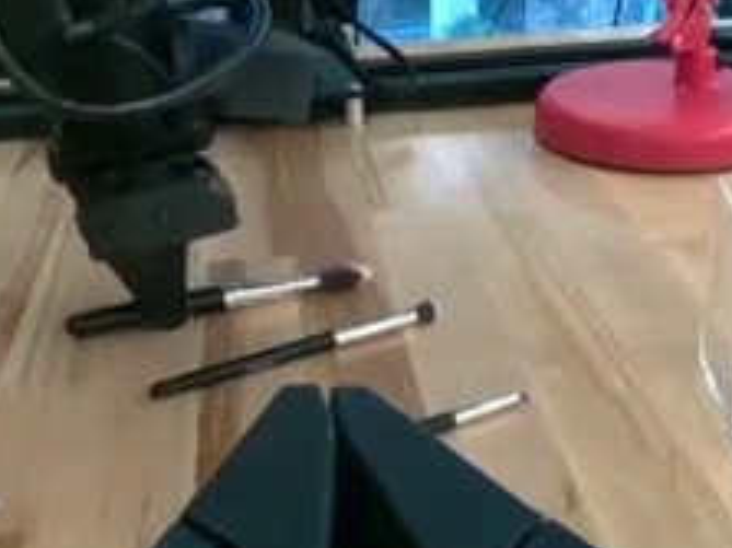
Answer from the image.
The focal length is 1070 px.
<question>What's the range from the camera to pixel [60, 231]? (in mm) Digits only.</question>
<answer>579</answer>
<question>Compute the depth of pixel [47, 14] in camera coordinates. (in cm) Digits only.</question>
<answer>32.1</answer>
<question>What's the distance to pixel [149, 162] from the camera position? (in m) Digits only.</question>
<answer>0.403</answer>
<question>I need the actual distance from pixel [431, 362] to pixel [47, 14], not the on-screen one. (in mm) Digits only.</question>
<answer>215</answer>
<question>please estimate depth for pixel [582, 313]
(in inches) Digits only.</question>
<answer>19.1</answer>
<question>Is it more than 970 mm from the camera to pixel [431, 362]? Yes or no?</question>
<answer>no</answer>
